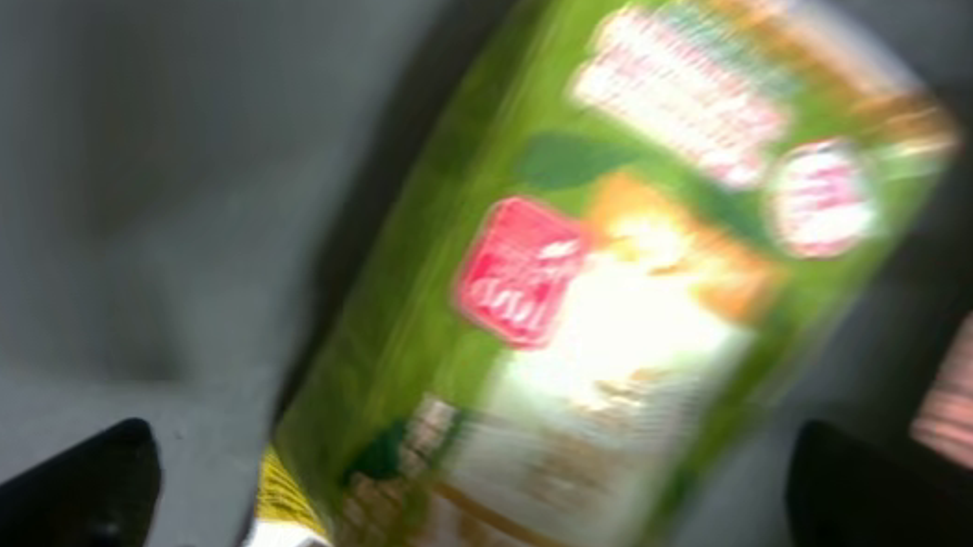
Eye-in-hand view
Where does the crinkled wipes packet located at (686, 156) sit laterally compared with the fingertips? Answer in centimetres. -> It comes to 2.7 centimetres right.
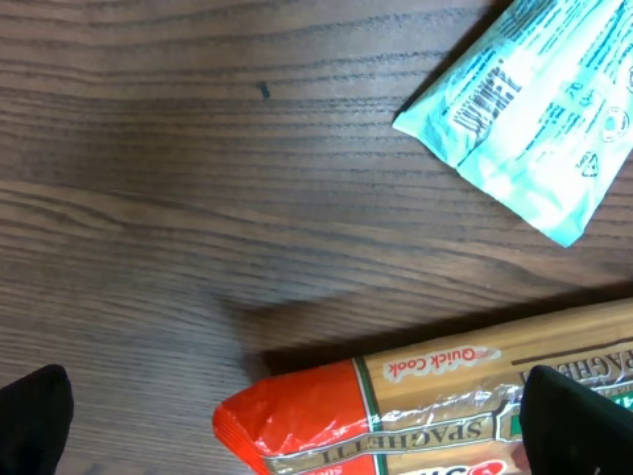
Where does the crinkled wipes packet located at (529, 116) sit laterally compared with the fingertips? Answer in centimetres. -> It comes to 9.0 centimetres right.
